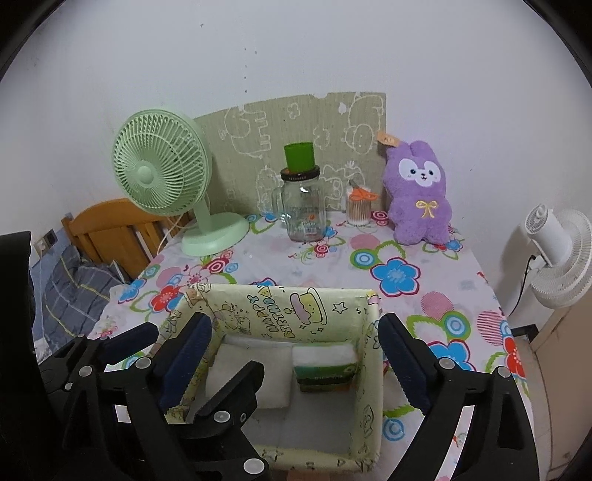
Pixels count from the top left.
**Question:** is pixel (147, 253) more distant from the lens than pixel (174, 145)
Return a boolean.
**Answer:** True

**Question:** Pixel (271, 103) and pixel (321, 381): which is further from the camera? Reply in plain English.
**Answer:** Pixel (271, 103), I'd say.

**Question:** Need depth of pixel (382, 98) from the camera. Reply in plain English.
**Answer:** Approximately 373 mm.

**Question:** Taking depth into account, what's the distance between pixel (271, 103) and pixel (147, 253)? Reply in plain English.
**Answer:** Roughly 705 mm in a straight line.

**Question:** Is it more than 300 mm from the camera to pixel (219, 234)? Return a boolean.
**Answer:** True

**Question:** Range to pixel (290, 123)? Reply in plain English.
**Answer:** Its depth is about 446 mm.

**Question:** I'm wondering how far pixel (174, 145) is from pixel (321, 381). Reply in plain English.
**Answer:** roughly 372 mm

